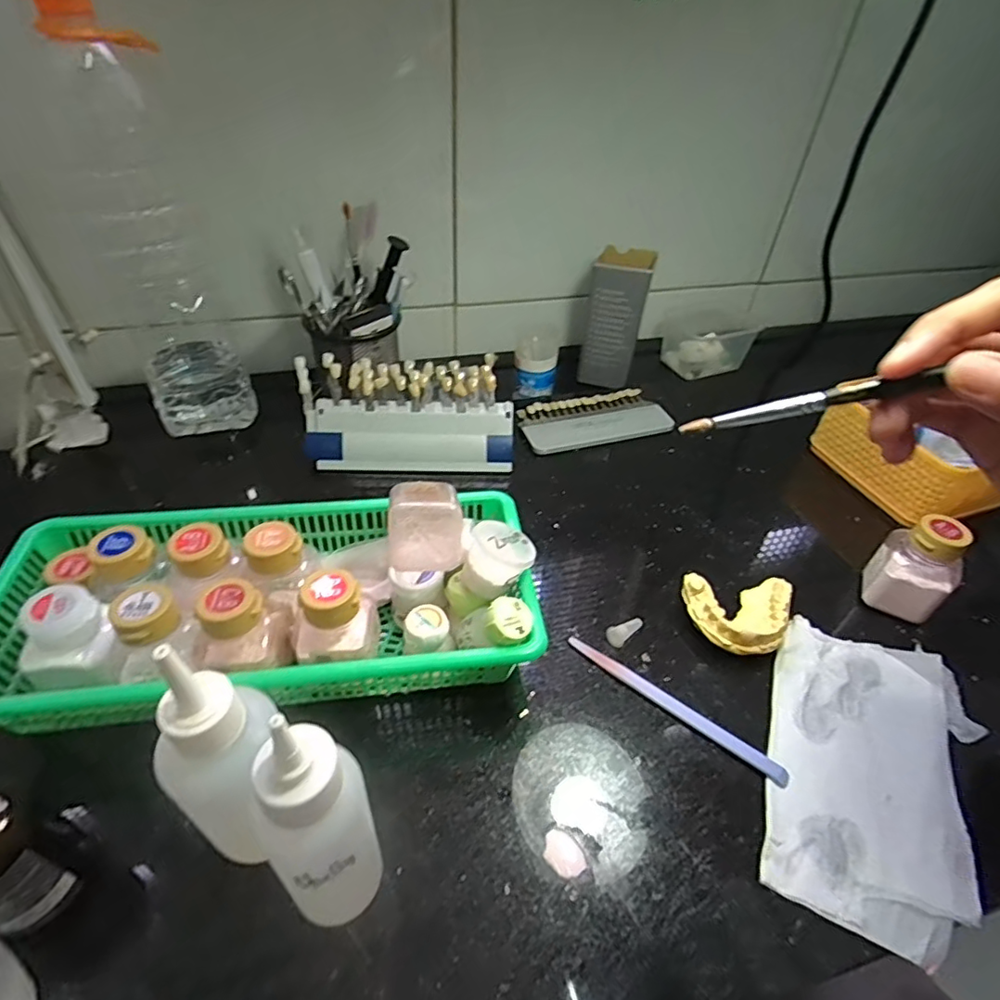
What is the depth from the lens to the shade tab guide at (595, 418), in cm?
55.3
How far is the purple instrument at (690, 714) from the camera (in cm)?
33.8
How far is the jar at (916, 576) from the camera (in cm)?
38.5
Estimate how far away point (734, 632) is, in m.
0.361
